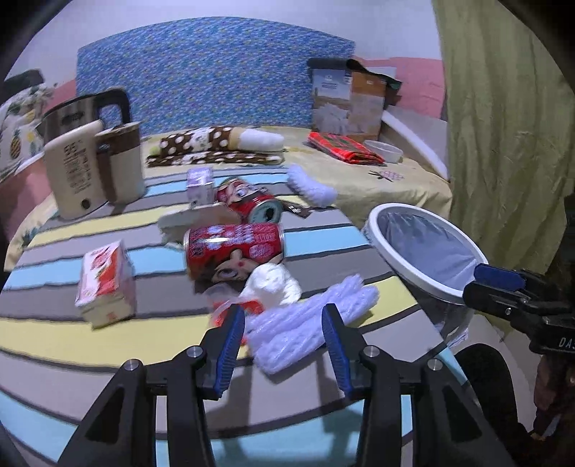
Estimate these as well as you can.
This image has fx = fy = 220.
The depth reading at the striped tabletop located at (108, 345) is 12.8 cm.
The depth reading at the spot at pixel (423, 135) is 95.0 cm.
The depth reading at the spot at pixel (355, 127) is 111.8 cm.
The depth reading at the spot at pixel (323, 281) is 21.7 cm.
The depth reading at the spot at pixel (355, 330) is 9.2 cm.
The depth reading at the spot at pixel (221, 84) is 104.3 cm.
